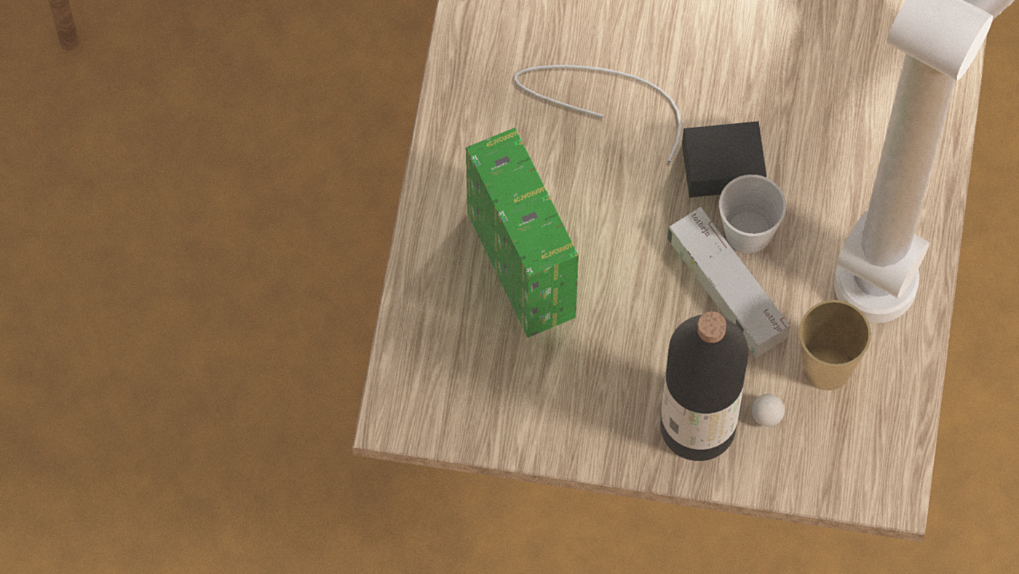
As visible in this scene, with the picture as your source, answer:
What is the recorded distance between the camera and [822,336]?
13.682ft

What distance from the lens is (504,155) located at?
408.4 cm

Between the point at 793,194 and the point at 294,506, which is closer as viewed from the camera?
the point at 793,194

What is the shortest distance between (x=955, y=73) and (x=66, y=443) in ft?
5.748

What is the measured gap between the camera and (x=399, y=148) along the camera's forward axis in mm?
5107

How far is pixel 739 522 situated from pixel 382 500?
0.486 metres

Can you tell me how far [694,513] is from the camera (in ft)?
16.067

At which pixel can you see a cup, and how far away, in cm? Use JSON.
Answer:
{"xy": [833, 342], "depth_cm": 418.5}

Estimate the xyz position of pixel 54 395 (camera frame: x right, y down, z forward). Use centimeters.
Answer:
(-62.7, 14.9, 496.3)

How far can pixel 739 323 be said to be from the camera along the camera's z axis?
13.687 ft

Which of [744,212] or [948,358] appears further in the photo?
[948,358]

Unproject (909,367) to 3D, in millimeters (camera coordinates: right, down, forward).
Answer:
(465, 94, 4187)

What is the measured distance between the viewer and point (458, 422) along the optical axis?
416.1 centimetres

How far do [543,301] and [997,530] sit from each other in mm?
1038

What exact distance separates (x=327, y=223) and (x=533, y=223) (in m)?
1.049

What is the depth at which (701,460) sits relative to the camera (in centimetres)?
414.1

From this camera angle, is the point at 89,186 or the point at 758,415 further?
the point at 89,186

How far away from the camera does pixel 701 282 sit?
13.857 feet
